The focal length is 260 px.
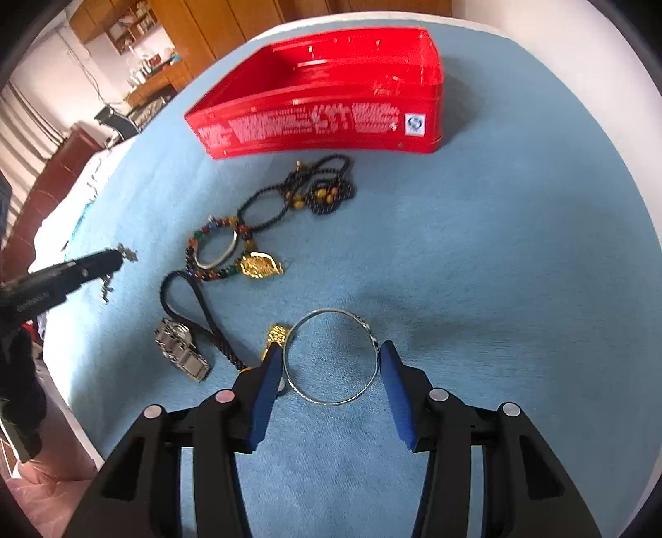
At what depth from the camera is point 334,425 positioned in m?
0.122

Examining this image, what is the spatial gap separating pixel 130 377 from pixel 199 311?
10.0 centimetres

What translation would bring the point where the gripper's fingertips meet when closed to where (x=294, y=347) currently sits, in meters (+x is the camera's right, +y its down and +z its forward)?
(-0.022, 0.002, 0.015)

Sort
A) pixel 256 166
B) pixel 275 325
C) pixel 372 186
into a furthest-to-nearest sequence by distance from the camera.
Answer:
pixel 256 166 > pixel 372 186 > pixel 275 325

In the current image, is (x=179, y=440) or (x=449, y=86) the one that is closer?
(x=179, y=440)

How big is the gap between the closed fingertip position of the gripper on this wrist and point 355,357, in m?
0.014

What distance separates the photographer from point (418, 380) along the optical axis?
0.085 metres

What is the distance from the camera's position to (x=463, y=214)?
0.155m

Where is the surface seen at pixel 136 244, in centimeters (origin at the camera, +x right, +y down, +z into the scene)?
(-21.7, -4.2, 22.0)

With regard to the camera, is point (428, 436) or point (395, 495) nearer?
point (428, 436)

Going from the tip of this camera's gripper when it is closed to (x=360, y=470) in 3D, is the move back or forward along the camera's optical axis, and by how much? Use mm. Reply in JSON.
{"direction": "back", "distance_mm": 21}

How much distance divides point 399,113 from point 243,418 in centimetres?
20.3

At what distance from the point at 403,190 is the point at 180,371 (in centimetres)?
20.9

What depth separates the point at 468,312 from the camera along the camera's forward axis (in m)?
0.130

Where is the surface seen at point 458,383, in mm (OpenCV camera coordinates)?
(69, 55, 117)

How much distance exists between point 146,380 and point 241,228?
5.84 inches

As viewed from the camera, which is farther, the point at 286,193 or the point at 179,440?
the point at 286,193

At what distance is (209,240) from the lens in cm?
19.3

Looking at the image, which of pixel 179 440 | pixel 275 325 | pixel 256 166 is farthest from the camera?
pixel 256 166

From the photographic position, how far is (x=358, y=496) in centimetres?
10.2

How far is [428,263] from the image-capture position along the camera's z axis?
0.147 m

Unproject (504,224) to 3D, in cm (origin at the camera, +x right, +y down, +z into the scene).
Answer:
(12.2, -4.1, 14.5)

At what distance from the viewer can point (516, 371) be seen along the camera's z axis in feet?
0.361

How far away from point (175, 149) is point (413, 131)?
1.085 feet

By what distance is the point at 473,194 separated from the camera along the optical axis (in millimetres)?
159

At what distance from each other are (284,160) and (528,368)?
24.9 centimetres

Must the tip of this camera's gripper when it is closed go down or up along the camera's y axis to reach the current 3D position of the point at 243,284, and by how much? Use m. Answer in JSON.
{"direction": "up", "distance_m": 0.035}
